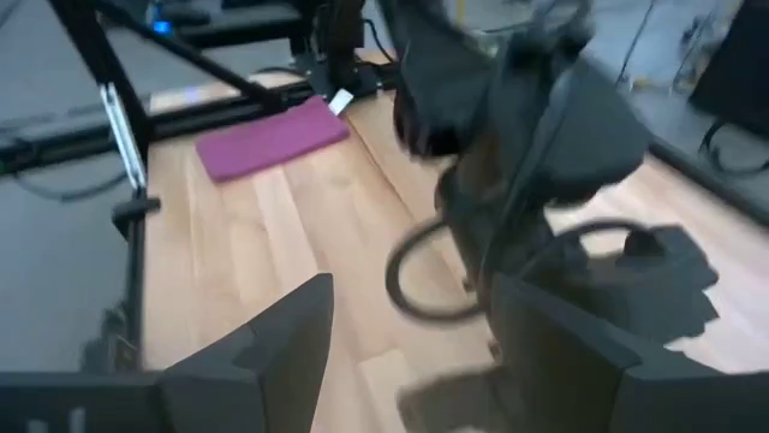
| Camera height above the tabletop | 37.4 cm |
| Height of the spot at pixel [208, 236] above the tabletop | 0.0 cm |
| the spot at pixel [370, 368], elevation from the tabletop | 0.0 cm |
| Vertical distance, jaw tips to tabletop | 28.2 cm |
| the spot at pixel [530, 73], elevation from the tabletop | 28.8 cm |
